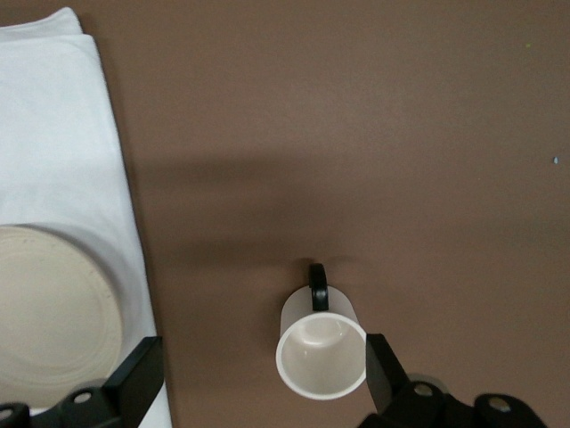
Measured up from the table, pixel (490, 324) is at 0.0 cm.
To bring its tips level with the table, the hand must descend 23.8 cm.
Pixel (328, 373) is 4.1 cm above the table.
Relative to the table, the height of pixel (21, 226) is 1.6 cm.
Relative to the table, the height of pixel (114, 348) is 1.8 cm.
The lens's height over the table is 38.6 cm.
